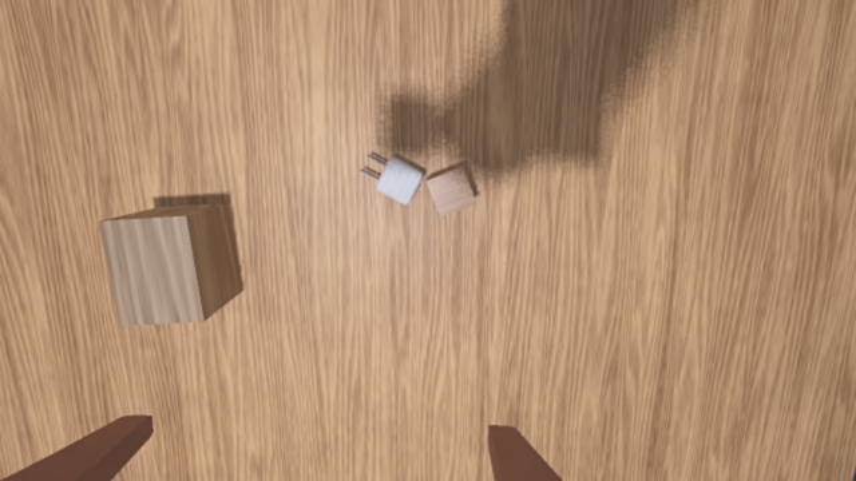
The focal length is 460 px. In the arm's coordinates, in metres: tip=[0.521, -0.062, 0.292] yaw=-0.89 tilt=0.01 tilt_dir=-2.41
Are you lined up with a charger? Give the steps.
Charger: at (397, 179)
Spot straight below the gripper: (404, 208)
Offset right in the image ≈ -0.005 m
Offset up in the image ≈ 0.026 m
Image right, in the arm's axes = (cos(yaw), sin(yaw)) = (cos(-0.89), sin(-0.89)) = (0.629, -0.777)
Image up, in the arm's axes = (-sin(yaw), cos(yaw)) = (0.777, 0.629)
Move = offset right × image right + offset up × image up = -0.005 × (0.629, -0.777) + 0.026 × (0.777, 0.629) = (0.017, 0.020) m
Goal = tip + move = (0.521, -0.062) + (0.017, 0.020) = (0.538, -0.042) m
Length of the move = √(0.017² + 0.020²) = 0.026 m
Lined up (within 0.02 m)? 0.026 ≥ 0.02, so no
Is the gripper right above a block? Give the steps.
Block: at (451, 190)
Spot straight below the gripper: (404, 208)
Offset right in the image ≈ 0.036 m
Offset up in the image ≈ 0.019 m
Image right, in the arm's axes = (cos(yaw), sin(yaw)) = (cos(-0.89), sin(-0.89)) = (0.629, -0.777)
Image up, in the arm's axes = (-sin(yaw), cos(yaw)) = (0.777, 0.629)
Move = offset right × image right + offset up × image up = 0.036 × (0.629, -0.777) + 0.019 × (0.777, 0.629) = (0.037, -0.016) m
Goal = tip + move = (0.521, -0.062) + (0.037, -0.016) = (0.558, -0.078) m
Length of the move = √(0.037² + (-0.016)²) = 0.040 m
Lined up (within 0.02 m)? 0.040 ≥ 0.02, so no
